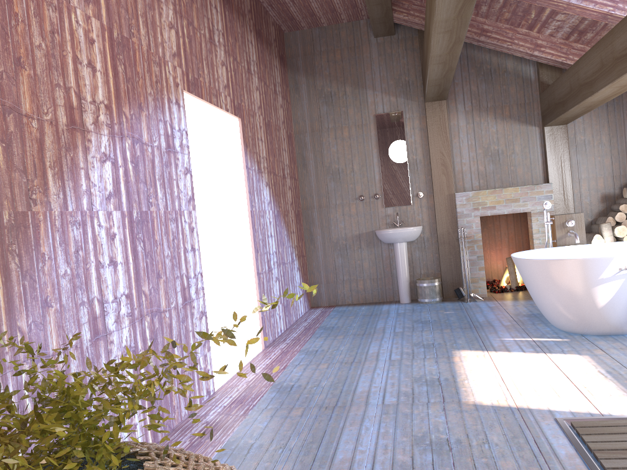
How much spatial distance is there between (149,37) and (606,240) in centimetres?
528

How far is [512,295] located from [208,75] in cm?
444

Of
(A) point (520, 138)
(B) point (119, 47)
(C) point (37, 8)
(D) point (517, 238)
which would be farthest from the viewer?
(D) point (517, 238)

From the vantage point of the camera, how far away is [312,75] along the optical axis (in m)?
7.21

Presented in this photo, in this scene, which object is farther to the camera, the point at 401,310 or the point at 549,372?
the point at 401,310

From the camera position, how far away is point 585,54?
4.92 metres

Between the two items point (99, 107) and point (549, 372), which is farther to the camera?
point (549, 372)

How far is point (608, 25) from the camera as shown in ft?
17.4

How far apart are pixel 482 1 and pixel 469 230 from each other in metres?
2.58

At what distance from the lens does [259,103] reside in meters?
5.77

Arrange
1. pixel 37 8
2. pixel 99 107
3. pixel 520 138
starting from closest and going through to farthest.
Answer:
pixel 37 8 < pixel 99 107 < pixel 520 138

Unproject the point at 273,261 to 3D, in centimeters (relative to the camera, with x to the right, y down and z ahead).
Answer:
(-42, 28, 572)

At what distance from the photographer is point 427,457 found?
99.9 inches

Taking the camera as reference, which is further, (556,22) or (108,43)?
(556,22)

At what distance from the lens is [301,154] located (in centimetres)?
728

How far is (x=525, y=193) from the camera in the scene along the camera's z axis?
6.60 m

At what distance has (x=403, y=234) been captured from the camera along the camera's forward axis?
6.65 metres

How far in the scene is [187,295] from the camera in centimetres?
363

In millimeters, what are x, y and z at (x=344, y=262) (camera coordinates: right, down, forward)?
(400, 359, 7238)

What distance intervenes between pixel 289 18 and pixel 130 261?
15.6 feet

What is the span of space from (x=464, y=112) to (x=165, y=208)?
15.3ft

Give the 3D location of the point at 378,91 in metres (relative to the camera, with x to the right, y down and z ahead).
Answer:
(0.83, -1.84, 7.07)

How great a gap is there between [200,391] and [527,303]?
391 cm
